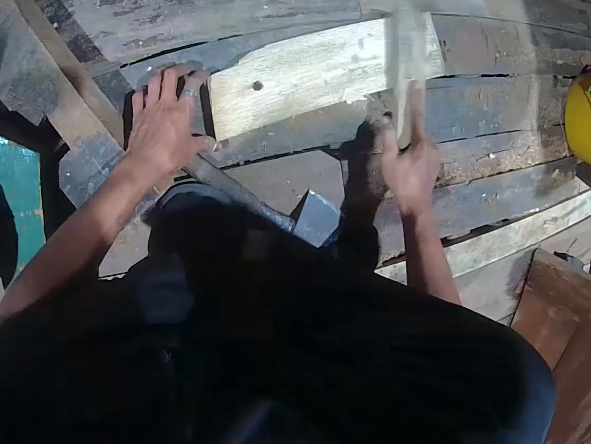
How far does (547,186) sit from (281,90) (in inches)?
26.29

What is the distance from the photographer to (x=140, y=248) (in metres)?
0.504

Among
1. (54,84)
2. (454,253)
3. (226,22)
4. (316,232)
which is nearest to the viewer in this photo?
(54,84)

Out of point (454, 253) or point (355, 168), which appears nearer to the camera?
point (355, 168)

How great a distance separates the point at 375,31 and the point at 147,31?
32.9cm

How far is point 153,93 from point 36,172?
0.188 m

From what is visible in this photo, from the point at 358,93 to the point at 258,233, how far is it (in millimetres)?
265

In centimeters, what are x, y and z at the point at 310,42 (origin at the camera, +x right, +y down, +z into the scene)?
(2.5, -24.7, 40.6)

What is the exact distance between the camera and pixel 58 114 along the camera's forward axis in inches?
12.82

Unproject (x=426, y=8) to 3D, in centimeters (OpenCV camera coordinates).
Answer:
(22.4, -34.1, 41.9)

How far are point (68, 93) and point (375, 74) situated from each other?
16.82 inches

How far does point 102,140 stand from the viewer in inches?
13.80

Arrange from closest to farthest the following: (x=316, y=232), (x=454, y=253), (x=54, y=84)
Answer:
(x=54, y=84)
(x=316, y=232)
(x=454, y=253)

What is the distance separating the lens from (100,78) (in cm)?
38.6

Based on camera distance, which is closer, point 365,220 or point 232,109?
point 232,109

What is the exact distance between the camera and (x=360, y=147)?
1.707 feet

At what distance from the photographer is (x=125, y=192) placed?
1.040 feet

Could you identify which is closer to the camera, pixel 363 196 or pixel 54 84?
pixel 54 84

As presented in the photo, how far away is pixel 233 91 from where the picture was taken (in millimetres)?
415

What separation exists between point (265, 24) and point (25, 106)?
36.1cm

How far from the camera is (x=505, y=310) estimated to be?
2.435ft

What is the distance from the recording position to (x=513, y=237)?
64.0 centimetres

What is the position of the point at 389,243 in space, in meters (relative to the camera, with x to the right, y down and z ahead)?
(0.176, 0.042, 0.593)
